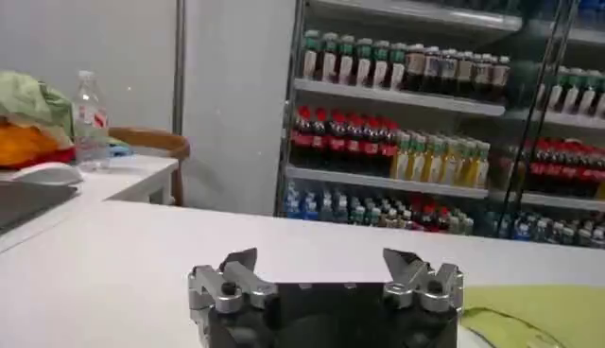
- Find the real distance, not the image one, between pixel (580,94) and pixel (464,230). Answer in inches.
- 30 inches
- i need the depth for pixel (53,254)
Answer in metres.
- 0.39 metres
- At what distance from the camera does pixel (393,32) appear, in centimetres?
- 151 centimetres
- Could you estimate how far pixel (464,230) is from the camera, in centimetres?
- 140 centimetres
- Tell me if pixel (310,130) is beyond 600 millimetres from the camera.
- Yes
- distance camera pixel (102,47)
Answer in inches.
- 68 inches
